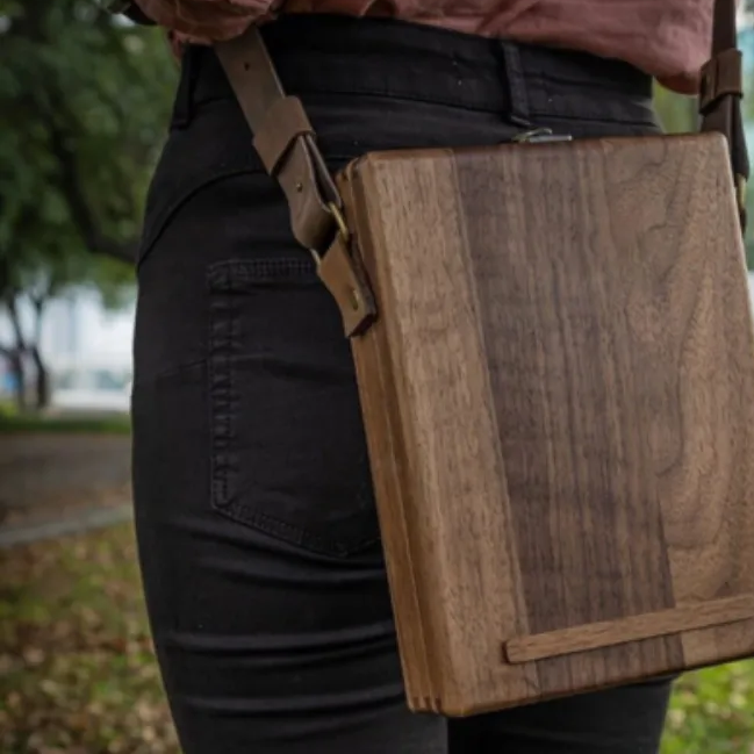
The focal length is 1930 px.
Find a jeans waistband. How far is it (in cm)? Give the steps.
Pixel: (429, 71)
Opposite edges: (185, 54), (648, 85)
Size in pixels = sqrt((648 - 185)^2 + (85 - 54)^2) = 464 px
True size: about 25.4 cm
Distance = focal length * true size / size in pixels = 1930 * 25.4 / 464 = 105.7 cm
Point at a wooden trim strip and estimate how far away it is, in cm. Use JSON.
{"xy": [629, 630], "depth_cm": 96.0}
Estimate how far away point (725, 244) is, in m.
1.014
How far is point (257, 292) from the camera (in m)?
1.020
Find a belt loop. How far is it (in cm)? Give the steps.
Pixel: (516, 85)
Opposite edges: (508, 41), (523, 126)
Size in pixels = sqrt((523 - 508)^2 + (126 - 41)^2) = 86 px
True size: about 4.8 cm
Distance = focal length * true size / size in pixels = 1930 * 4.8 / 86 = 107.7 cm
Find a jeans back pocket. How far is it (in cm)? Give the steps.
Pixel: (287, 409)
Opposite edges: (255, 260), (317, 551)
Size in pixels = sqrt((317 - 255)^2 + (551 - 260)^2) = 298 px
True size: about 15.5 cm
Distance = focal length * true size / size in pixels = 1930 * 15.5 / 298 = 100.4 cm
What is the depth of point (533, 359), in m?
0.965
